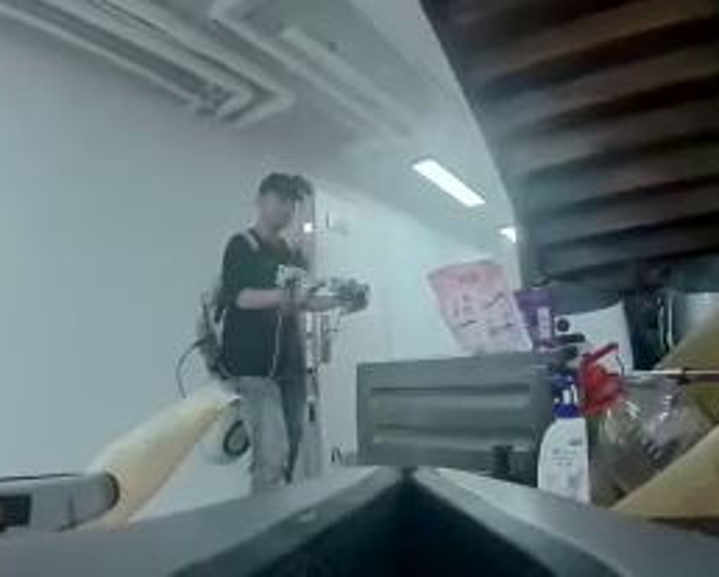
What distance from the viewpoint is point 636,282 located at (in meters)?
2.26

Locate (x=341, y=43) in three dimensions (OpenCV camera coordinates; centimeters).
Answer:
(-12.9, -136.2, 213.2)

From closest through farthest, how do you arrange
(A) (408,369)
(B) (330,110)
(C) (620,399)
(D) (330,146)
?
(C) (620,399) → (A) (408,369) → (B) (330,110) → (D) (330,146)

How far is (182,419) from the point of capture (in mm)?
314

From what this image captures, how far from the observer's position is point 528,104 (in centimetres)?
189.6

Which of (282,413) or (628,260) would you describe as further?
(628,260)

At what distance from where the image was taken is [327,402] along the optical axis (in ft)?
9.20

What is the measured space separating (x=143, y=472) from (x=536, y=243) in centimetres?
264.3

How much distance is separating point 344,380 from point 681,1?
2.93m

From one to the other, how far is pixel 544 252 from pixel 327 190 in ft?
5.33

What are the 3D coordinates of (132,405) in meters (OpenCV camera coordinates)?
(-1.094, 0.564, 1.913)

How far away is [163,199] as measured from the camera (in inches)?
84.49

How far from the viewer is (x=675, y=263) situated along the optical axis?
2154mm

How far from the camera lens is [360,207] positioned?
332.8 cm

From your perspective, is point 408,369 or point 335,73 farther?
point 335,73

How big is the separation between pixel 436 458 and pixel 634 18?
191.4 centimetres

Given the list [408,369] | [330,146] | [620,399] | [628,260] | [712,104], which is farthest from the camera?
[330,146]

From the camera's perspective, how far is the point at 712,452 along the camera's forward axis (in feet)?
1.69

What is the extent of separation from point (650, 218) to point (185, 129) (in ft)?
9.07

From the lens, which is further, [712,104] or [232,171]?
[232,171]

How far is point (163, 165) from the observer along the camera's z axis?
2.16 metres

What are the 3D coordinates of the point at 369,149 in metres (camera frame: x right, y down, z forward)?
(0.062, -1.078, 3.147)

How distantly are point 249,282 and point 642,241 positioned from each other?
229.6cm
